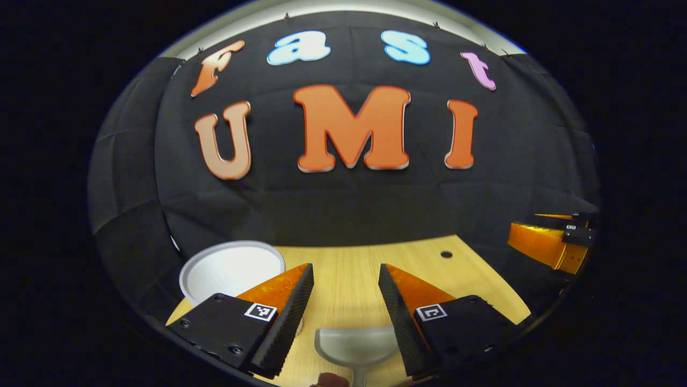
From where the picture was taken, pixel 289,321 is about 6.3 centimeters away.
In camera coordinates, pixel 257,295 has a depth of 7.7 centimeters.
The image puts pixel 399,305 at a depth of 7.4 centimeters.
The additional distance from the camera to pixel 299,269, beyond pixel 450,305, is 6.4 centimeters.
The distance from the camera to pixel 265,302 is 7.0 centimeters.
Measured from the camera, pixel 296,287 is 9.3 centimeters away.
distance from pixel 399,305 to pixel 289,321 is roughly 6.0 centimeters
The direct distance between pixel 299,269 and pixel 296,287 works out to 2.9 centimeters.
